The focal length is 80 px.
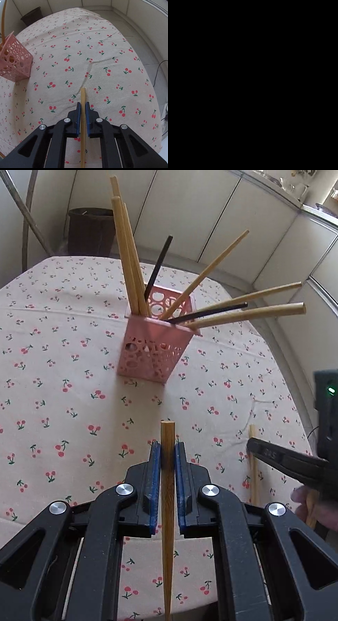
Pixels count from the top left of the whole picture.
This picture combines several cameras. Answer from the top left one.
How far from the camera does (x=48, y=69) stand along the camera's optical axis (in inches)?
6.28

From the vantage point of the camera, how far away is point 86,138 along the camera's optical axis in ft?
0.358

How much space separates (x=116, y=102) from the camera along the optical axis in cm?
12.4

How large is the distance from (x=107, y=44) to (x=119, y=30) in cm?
60.3

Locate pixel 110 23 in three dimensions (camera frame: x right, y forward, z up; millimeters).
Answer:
(91, 206, 212)

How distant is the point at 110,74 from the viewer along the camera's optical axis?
14.1 cm

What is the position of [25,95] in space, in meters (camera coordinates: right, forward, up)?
(-0.133, 0.146, -0.026)

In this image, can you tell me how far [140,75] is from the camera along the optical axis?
13.3cm

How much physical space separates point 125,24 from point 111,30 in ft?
2.321

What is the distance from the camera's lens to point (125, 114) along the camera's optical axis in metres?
0.115

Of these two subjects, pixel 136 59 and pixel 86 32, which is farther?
pixel 86 32

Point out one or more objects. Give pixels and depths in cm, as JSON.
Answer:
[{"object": "cherry cloth", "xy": [97, 58], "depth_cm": 15.5}]

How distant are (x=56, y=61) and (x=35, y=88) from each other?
0.241 feet

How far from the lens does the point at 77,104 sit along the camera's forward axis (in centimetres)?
11.1

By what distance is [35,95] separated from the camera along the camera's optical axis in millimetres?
143

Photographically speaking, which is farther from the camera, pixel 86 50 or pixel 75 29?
pixel 75 29

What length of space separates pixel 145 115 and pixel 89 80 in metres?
0.130

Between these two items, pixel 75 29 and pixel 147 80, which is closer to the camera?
pixel 147 80
